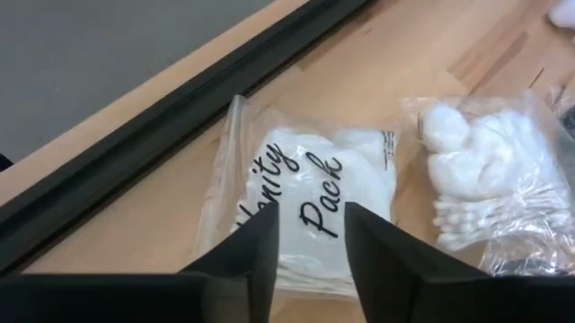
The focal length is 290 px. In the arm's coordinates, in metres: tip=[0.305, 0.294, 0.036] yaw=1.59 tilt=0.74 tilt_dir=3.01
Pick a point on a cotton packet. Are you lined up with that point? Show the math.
Cotton packet: pixel (486, 179)
Going straight down, the gripper lands at: (304, 226)
Gap right in the picture ≈ 0.098 m
Gap up in the picture ≈ 0.025 m
Picture right, in the arm's axes = (cos(yaw), sin(yaw)) = (cos(1.59), sin(1.59)) = (-0.019, 1.000)
Picture up, in the arm's axes = (-sin(yaw), cos(yaw)) = (-1.000, -0.019)
Move = gap right × picture right + gap up × picture up = 0.098 × (-0.019, 1.000) + 0.025 × (-1.000, -0.019) = (-0.027, 0.098) m
Goal = tip + move = (0.305, 0.294) + (-0.027, 0.098) = (0.278, 0.392) m
Length of the move = √((-0.027)² + 0.098²) = 0.102 m
Lined up (within 0.02 m)? 0.102 ≥ 0.02, so no
